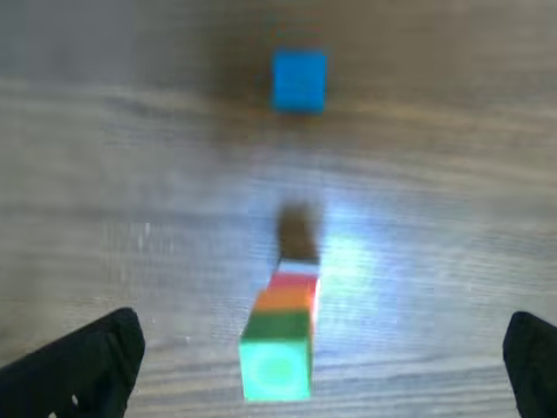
<question>Is the gap between the gripper fingertips and the green cube at pixel (277, 360) larger than 150 millimetres, measured in a straight line?
a: No
b: Yes</question>
<answer>a</answer>
<question>in the picture, is the green cube at pixel (277, 360) down or up relative to the blue cube at pixel (297, 79)?
a: down
b: up</question>
<answer>a</answer>
<question>Is the blue cube at pixel (297, 79) to the left or right of the gripper in the image?
a: left
b: right</question>
<answer>a</answer>
